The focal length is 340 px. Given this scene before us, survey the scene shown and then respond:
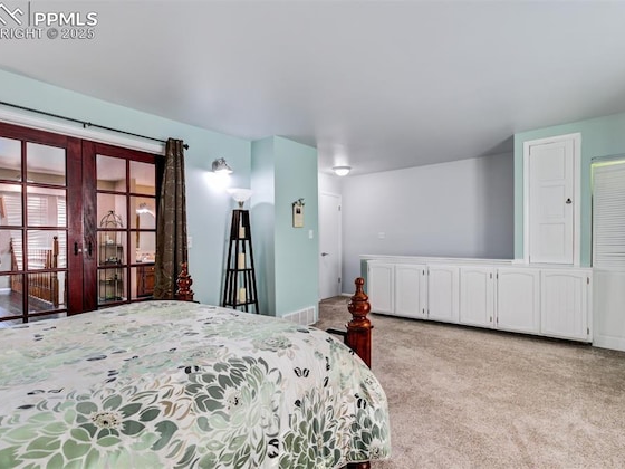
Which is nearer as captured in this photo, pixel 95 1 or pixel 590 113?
pixel 95 1

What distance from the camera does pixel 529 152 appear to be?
3953mm

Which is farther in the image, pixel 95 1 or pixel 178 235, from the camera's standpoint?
pixel 178 235

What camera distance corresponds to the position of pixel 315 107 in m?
3.17

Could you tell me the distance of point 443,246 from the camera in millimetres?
5653

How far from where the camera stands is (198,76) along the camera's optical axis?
101 inches

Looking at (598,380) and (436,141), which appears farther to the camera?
(436,141)

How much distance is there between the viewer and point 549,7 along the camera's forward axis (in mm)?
1817

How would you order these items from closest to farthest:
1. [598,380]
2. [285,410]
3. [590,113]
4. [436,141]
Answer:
[285,410] → [598,380] → [590,113] → [436,141]

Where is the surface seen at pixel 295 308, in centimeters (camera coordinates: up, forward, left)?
(-95, 433, 22)

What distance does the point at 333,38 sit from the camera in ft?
6.81

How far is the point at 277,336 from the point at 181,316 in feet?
2.36

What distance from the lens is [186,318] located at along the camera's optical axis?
189cm

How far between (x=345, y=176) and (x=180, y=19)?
16.7 ft

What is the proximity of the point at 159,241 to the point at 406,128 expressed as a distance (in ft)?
9.65

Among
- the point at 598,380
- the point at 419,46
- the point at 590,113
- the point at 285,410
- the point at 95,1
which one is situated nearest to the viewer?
the point at 285,410

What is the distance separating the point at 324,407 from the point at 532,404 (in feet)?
6.01

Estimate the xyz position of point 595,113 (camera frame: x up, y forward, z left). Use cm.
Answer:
(124, 341, -289)

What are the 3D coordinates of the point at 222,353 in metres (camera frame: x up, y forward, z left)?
(-0.46, 1.31, 0.35)

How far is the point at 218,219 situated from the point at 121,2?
2412 mm

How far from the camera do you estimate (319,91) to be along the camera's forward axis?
281 cm

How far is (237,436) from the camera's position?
113 cm

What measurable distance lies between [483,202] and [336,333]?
4244 mm
